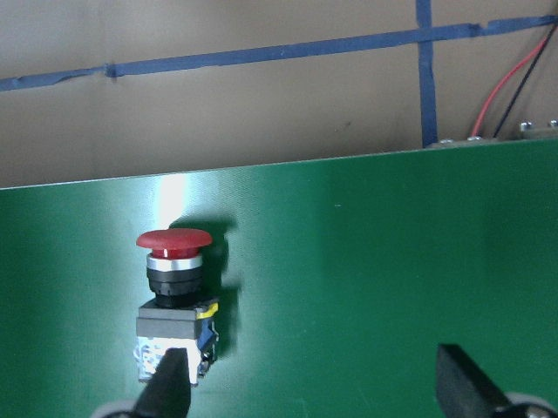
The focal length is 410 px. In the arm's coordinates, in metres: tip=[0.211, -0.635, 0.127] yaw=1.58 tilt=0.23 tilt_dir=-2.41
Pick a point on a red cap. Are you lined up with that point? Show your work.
Red cap: at (175, 243)
Going straight down, the gripper lands at: (321, 320)
Gap right in the image ≈ -0.074 m
Gap up in the image ≈ 0.045 m
Image right, in the arm's axes = (cos(yaw), sin(yaw)) = (cos(1.58), sin(1.58)) = (-0.009, 1.000)
Image up, in the arm's axes = (-sin(yaw), cos(yaw)) = (-1.000, -0.009)
Move = gap right * image right + gap up * image up = -0.074 * (-0.009, 1.000) + 0.045 * (-1.000, -0.009) = (-0.044, -0.074) m
New position = tip + move = (0.211, -0.635) + (-0.044, -0.074) = (0.167, -0.709) m
Length of the move = sqrt((-0.044)^2 + (-0.074)^2) = 0.086 m
Lined up (within 0.02 m)? 0.086 >= 0.02, so no
